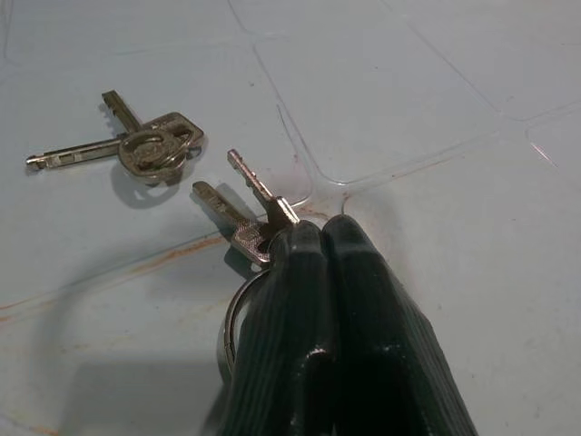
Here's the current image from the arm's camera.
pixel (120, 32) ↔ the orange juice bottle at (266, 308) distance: no orange juice bottle in this image
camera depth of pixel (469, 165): 5.8 inches
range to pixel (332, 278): 2.9 inches
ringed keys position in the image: (248, 234)
